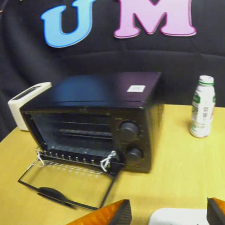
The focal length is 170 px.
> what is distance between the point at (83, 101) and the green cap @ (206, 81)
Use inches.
11.7 inches
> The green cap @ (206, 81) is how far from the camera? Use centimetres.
36.1 centimetres
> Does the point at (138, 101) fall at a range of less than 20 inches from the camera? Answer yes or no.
yes
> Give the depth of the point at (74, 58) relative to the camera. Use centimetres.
78.1 centimetres
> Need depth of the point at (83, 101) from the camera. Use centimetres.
32.1 centimetres
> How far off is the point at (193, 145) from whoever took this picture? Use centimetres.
39.7 centimetres
